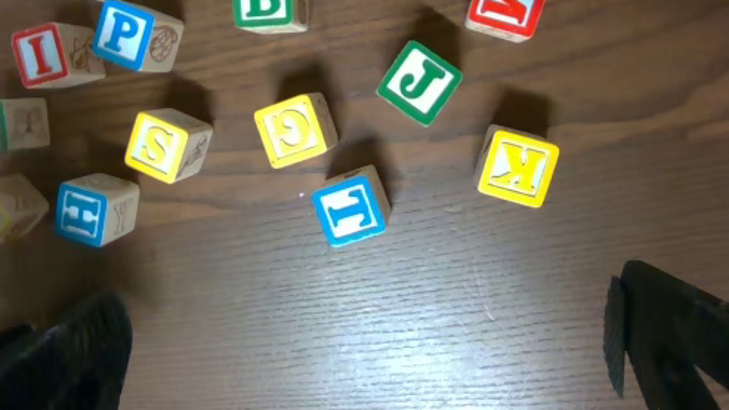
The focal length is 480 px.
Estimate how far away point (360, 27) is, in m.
0.25
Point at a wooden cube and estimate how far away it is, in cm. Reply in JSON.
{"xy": [170, 141], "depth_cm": 24.7}
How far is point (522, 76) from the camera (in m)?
0.24
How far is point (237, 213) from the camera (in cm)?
27.9
